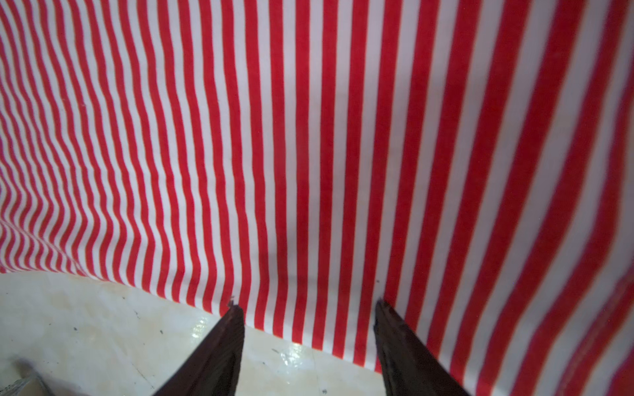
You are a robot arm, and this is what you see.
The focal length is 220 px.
What depth would a depth sensor at the camera report for the spot at <346, 77>?
Options: 16.3 centimetres | 7.6 centimetres
=> 7.6 centimetres
delta depth the spot at <102, 121> vs the spot at <299, 80>?
Options: 1.5 centimetres | 0.9 centimetres | 2.7 centimetres | 4.6 centimetres
=> 2.7 centimetres
How far off is the spot at <368, 159> from whoever took this picture?
Options: 8.1 centimetres | 12.3 centimetres
=> 8.1 centimetres
Give me the depth of the spot at <499, 333>.
Options: 5.5 centimetres | 3.5 centimetres | 8.5 centimetres
=> 8.5 centimetres
How far does the camera sit from the spot at <384, 179>?
Options: 41.5 centimetres | 14.0 centimetres | 24.1 centimetres | 8.2 centimetres
=> 8.2 centimetres
I'd like the distance from the camera to the spot at <410, 140>.
Options: 7.6 centimetres | 1.6 centimetres | 3.5 centimetres | 0.7 centimetres
=> 7.6 centimetres
